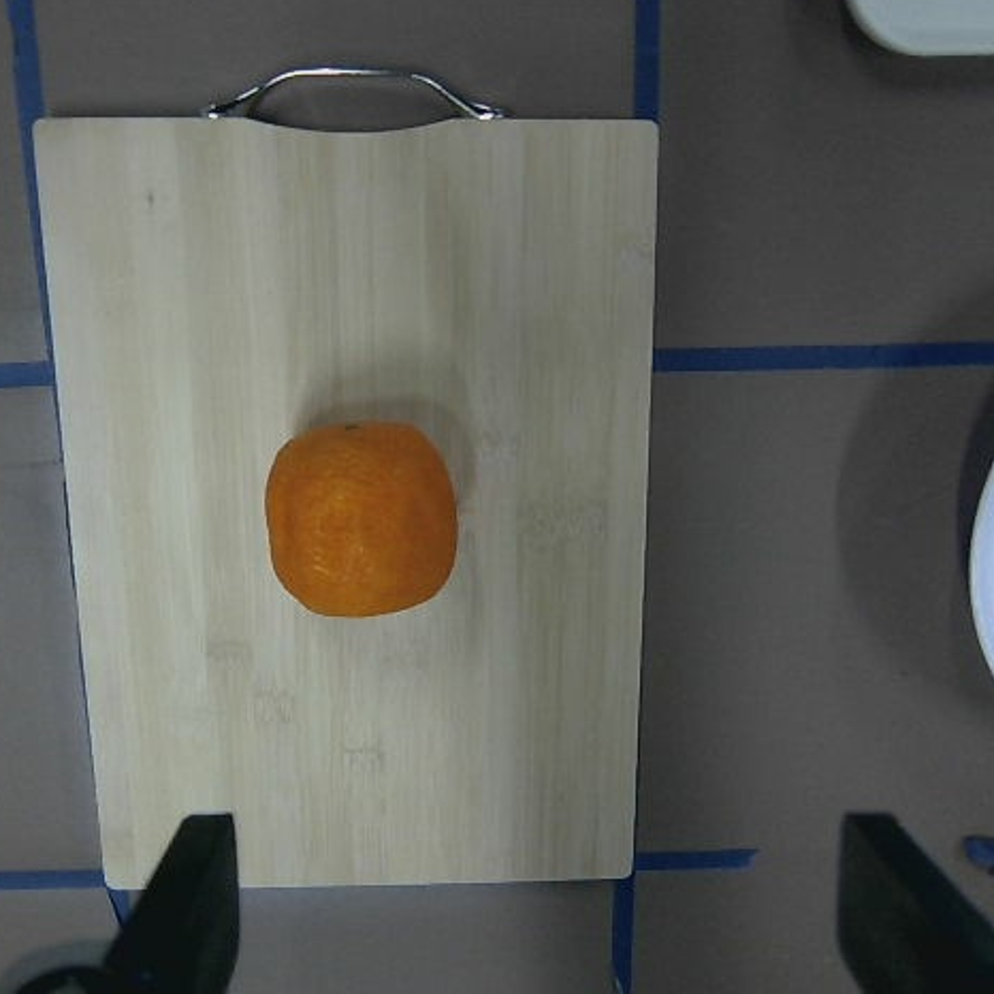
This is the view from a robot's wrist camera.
Image-space vertical direction needed to move the bamboo cutting board at pixel (261, 280) onto the metal handle: up or down?
Answer:
Up.
Assuming the metal handle stays put, should the orange at pixel (359, 504) be carried down or up in the picture to reach it?
Answer:
Up.
Would you say the claw sits to the left of the bamboo cutting board at pixel (261, 280)?
Answer:
No.
Which sideways direction should the gripper take to line up with the metal handle?
Answer:
Left.
gripper needs to line up with the orange at pixel (359, 504) — move left or right?
Answer:
Left.
